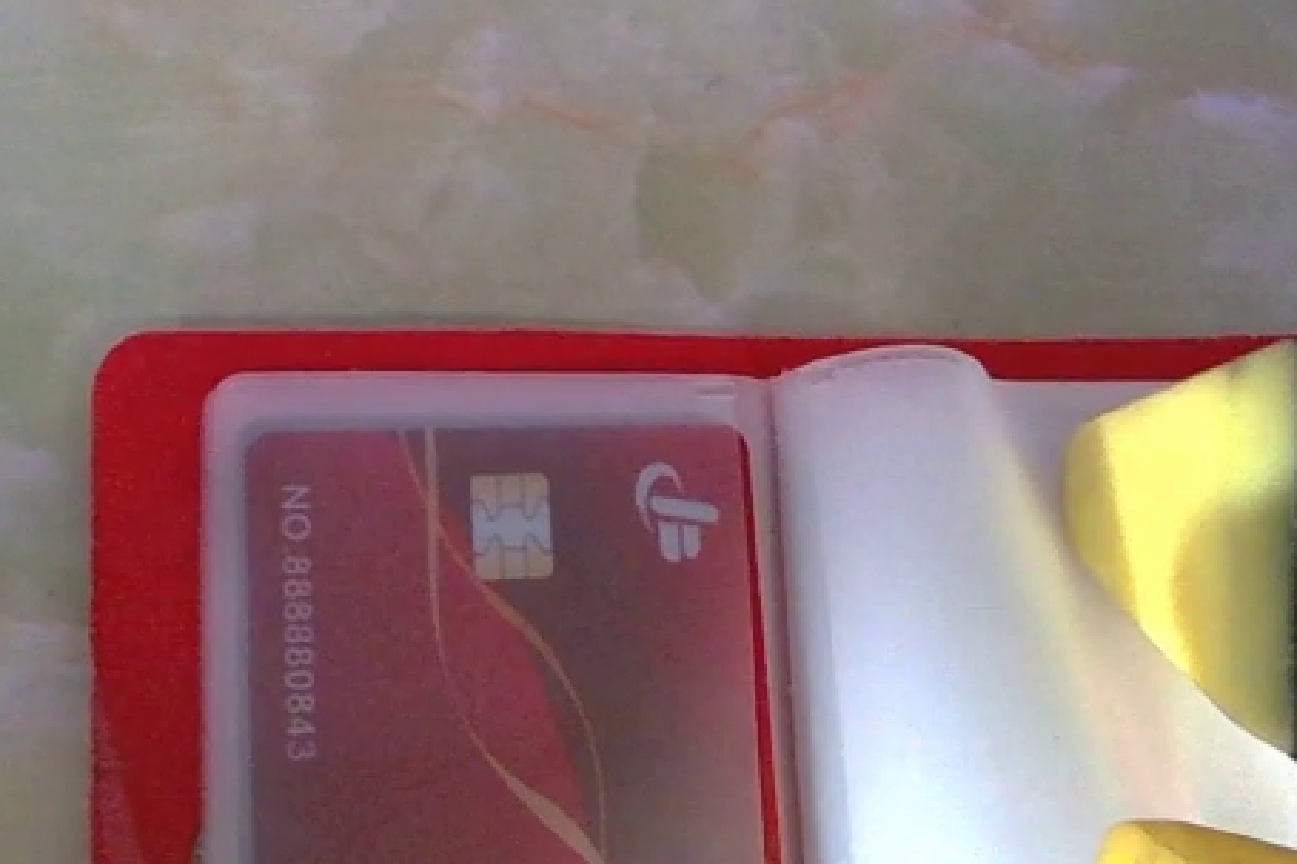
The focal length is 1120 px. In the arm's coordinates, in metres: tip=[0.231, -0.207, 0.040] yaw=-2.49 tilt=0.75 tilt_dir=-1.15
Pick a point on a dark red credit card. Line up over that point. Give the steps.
Dark red credit card: at (505, 774)
Going straight down, the gripper lands at: (492, 792)
Gap right in the image ≈ 0.000 m
Gap up in the image ≈ 0.002 m
Image right, in the arm's axes = (cos(yaw), sin(yaw)) = (cos(-2.49), sin(-2.49)) = (-0.795, -0.606)
Image up, in the arm's axes = (-sin(yaw), cos(yaw)) = (0.606, -0.795)
Move = gap right × image right + gap up × image up = 0.000 × (-0.795, -0.606) + 0.002 × (0.606, -0.795) = (0.001, -0.002) m
Goal = tip + move = (0.231, -0.207) + (0.001, -0.002) = (0.232, -0.209) m
Length of the move = √(0.001² + (-0.002)²) = 0.002 m
Lined up already (within 0.02 m)? 0.002 < 0.02, so yes
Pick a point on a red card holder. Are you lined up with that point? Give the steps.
Red card holder: at (146, 717)
Going straight down, the gripper lands at: (492, 792)
Gap right in the image ≈ -0.035 m
Gap up in the image ≈ 0.007 m
Image right, in the arm's axes = (cos(yaw), sin(yaw)) = (cos(-2.49), sin(-2.49)) = (-0.795, -0.606)
Image up, in the arm's axes = (-sin(yaw), cos(yaw)) = (0.606, -0.795)
Move = gap right × image right + gap up × image up = -0.035 × (-0.795, -0.606) + 0.007 × (0.606, -0.795) = (0.032, 0.016) m
Goal = tip + move = (0.231, -0.207) + (0.032, 0.016) = (0.263, -0.191) m
Length of the move = √(0.032² + 0.016²) = 0.036 m
Lined up (within 0.02 m)? 0.036 ≥ 0.02, so no
